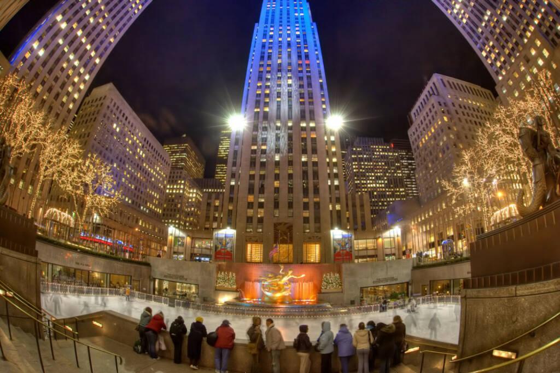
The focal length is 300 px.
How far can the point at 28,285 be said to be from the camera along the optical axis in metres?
10.6

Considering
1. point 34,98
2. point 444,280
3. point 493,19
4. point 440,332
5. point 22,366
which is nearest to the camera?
point 22,366

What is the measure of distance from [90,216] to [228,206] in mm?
30734

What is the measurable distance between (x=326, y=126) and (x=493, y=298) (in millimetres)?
66784

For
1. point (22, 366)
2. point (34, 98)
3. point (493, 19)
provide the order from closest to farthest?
point (22, 366), point (34, 98), point (493, 19)

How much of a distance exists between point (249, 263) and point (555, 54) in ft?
228

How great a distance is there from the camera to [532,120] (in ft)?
40.4

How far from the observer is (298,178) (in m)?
60.5

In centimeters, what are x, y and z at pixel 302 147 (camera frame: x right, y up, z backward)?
(475, 827, -6438)

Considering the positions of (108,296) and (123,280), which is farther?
(123,280)

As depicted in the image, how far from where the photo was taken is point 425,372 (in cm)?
925

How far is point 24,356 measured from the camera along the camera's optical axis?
6816 mm

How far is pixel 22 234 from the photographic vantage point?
1292cm

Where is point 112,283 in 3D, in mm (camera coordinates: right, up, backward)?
(-21824, -12639, -39062)

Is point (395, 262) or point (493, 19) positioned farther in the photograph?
point (493, 19)

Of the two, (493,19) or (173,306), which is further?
(493,19)

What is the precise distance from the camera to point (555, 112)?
5350 centimetres

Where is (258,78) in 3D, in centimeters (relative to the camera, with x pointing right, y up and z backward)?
(-518, 2657, -7381)

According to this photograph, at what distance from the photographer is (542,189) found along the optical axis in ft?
36.7

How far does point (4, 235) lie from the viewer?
11719 mm

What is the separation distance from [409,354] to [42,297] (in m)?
19.0

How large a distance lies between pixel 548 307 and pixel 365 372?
4.89 m

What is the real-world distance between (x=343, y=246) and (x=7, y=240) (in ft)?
148
